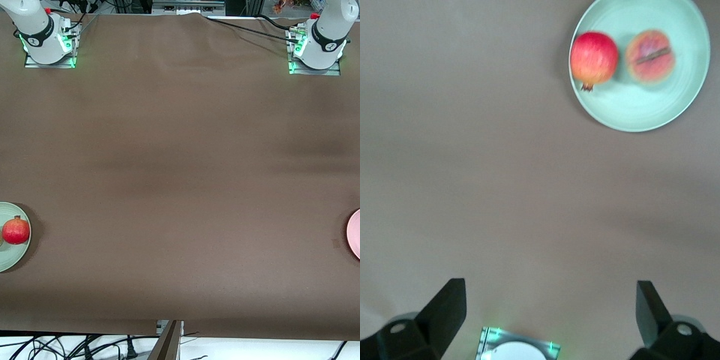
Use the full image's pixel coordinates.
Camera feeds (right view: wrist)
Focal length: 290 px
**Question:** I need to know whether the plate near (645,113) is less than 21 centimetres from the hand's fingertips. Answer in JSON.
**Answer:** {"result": false}

